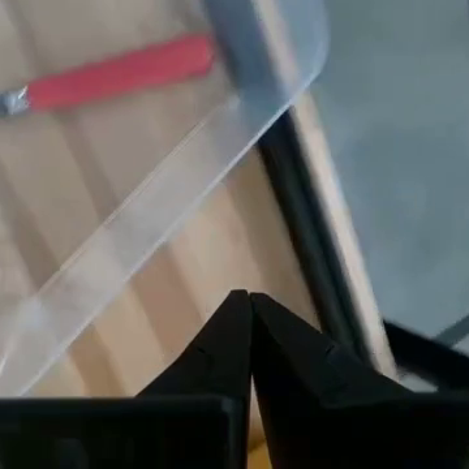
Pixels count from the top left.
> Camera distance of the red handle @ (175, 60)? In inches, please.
8.9
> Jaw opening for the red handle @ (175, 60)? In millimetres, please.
17
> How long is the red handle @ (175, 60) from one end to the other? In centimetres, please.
10.0
